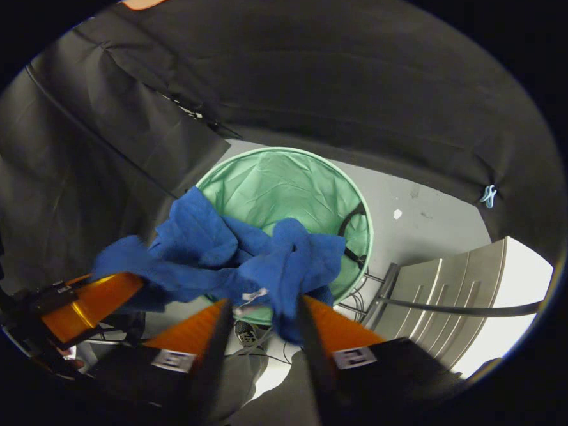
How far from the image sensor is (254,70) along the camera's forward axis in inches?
20.39

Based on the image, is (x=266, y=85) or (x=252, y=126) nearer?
(x=266, y=85)

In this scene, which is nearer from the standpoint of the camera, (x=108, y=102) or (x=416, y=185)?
(x=108, y=102)

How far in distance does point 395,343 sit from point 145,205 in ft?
3.237

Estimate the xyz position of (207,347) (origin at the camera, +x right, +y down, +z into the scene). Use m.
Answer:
(-0.036, 0.076, 0.076)

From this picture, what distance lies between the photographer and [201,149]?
0.836 meters

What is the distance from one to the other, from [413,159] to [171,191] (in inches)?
42.61

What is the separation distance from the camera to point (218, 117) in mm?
796

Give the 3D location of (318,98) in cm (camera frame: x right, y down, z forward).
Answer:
(13.0, -44.4, 59.6)

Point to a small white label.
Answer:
[254, 296]

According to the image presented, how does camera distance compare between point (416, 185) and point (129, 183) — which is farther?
point (416, 185)

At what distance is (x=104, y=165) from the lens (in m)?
0.528

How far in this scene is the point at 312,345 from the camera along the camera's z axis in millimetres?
84

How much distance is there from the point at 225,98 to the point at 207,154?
32.1 cm

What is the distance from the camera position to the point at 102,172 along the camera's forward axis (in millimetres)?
545

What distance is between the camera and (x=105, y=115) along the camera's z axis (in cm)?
41.9

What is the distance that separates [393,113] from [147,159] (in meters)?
0.937

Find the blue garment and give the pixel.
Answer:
(208, 250)

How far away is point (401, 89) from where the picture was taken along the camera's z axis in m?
0.445
